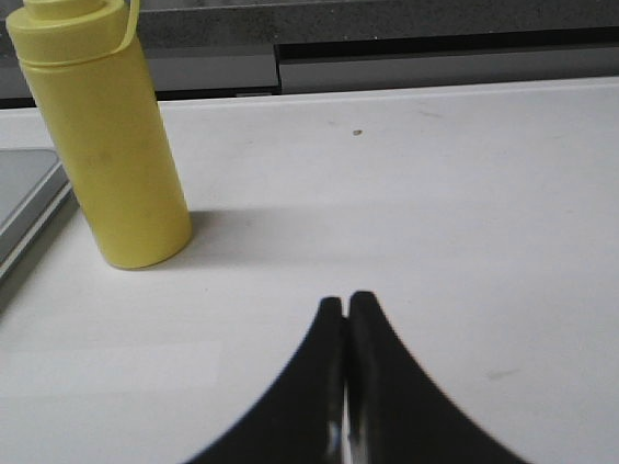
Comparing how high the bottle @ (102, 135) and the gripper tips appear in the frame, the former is higher.
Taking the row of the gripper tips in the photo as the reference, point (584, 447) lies below it.
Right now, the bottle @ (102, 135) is 23.3 centimeters from the gripper tips.
